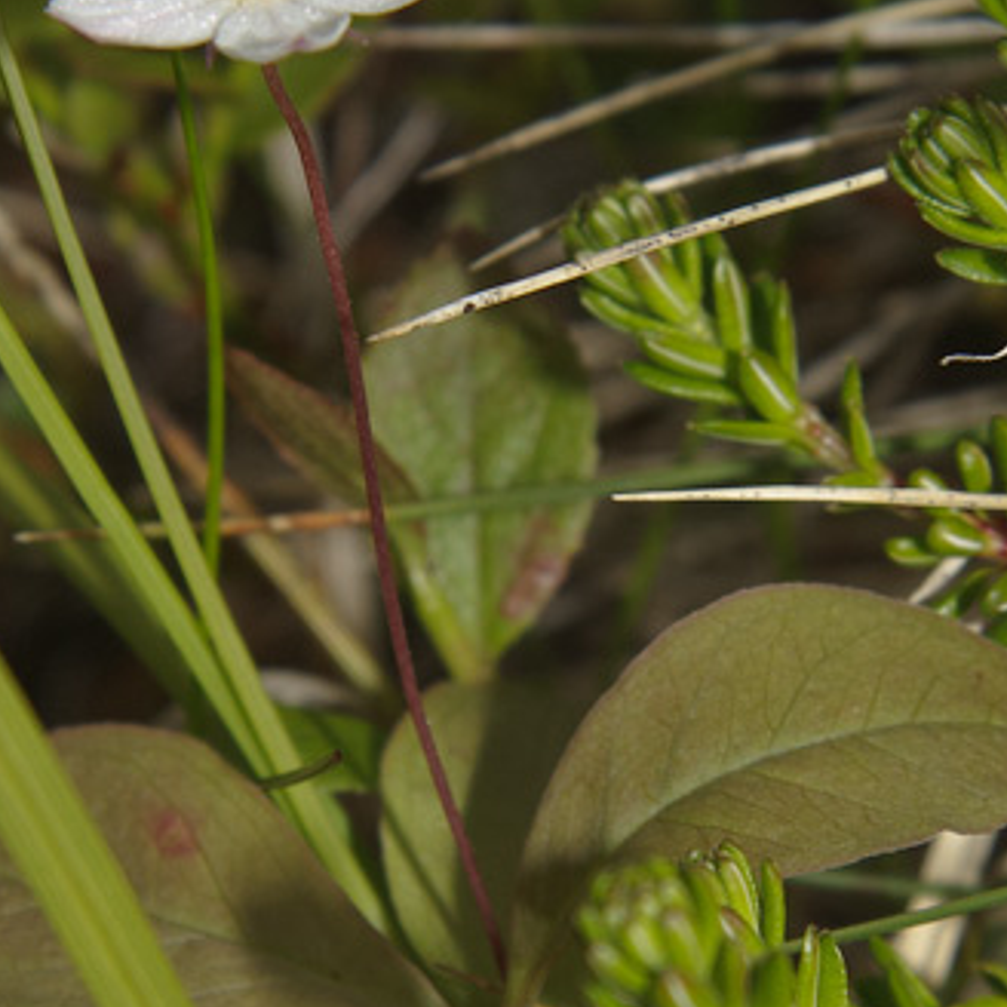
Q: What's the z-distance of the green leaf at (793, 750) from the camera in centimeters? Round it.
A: Somewhere near 10 centimeters.
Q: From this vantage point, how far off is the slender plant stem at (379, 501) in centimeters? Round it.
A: I'd estimate 10 centimeters.
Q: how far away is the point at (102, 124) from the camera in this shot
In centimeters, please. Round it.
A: It's about 13 centimeters away.
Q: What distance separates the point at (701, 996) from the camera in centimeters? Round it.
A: 8 centimeters.
